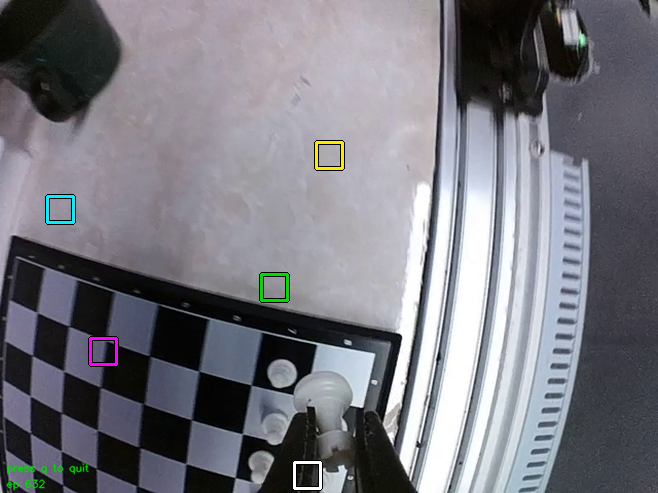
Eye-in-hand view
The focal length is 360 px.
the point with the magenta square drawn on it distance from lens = 7 inches
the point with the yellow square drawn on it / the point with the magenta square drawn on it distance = 8 inches
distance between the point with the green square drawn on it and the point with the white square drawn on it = 6 inches
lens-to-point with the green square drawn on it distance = 9 inches
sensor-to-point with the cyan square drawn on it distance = 8 inches
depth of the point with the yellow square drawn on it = 9 inches
